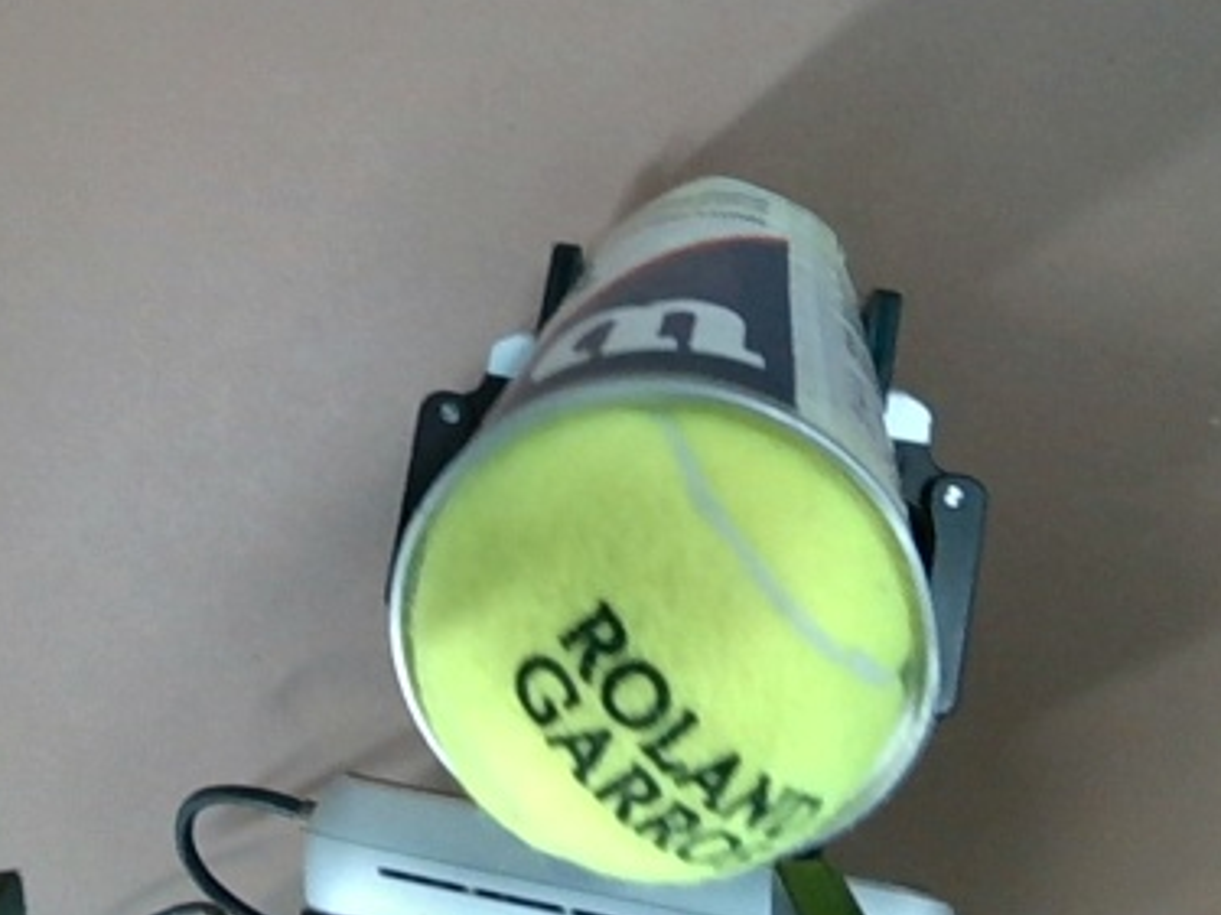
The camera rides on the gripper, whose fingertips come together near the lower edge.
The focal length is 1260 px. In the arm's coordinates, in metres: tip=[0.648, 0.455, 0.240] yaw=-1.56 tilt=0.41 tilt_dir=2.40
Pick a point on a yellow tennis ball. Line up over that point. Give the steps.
Yellow tennis ball: at (675, 623)
Spot straight below the gripper: (669, 316)
Offset right in the image ≈ 0.033 m
Offset up in the image ≈ 0.043 m, after correcting for the viewing angle (in raw pixels, the point is below the landing spot)
Image right, in the arm's axes = (cos(yaw), sin(yaw)) = (cos(-1.56), sin(-1.56)) = (0.011, -1.000)
Image up, in the arm's axes = (-sin(yaw), cos(yaw)) = (1.000, 0.011)
Move = offset right × image right + offset up × image up = 0.033 × (0.011, -1.000) + 0.043 × (1.000, 0.011) = (0.043, -0.033) m
Goal = tip + move = (0.648, 0.455) + (0.043, -0.033) = (0.691, 0.422) m
Distance to move = √(0.043² + (-0.033)²) = 0.054 m
Lined up already (within 0.02 m)? 0.054 ≥ 0.02, so no
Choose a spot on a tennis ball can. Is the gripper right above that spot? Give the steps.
Tennis ball can: at (708, 310)
Spot straight below the gripper: (669, 316)
Offset right in the image ≈ 0.031 m
Offset up in the image ≈ 0.067 m
Image right, in the arm's axes = (cos(yaw), sin(yaw)) = (cos(-1.56), sin(-1.56)) = (0.011, -1.000)
Image up, in the arm's axes = (-sin(yaw), cos(yaw)) = (1.000, 0.011)
Move = offset right × image right + offset up × image up = 0.031 × (0.011, -1.000) + 0.067 × (1.000, 0.011) = (0.067, -0.030) m
Goal = tip + move = (0.648, 0.455) + (0.067, -0.030) = (0.715, 0.425) m
Distance to move = √(0.067² + (-0.030)²) = 0.073 m
Lined up (within 0.02 m)? 0.073 ≥ 0.02, so no
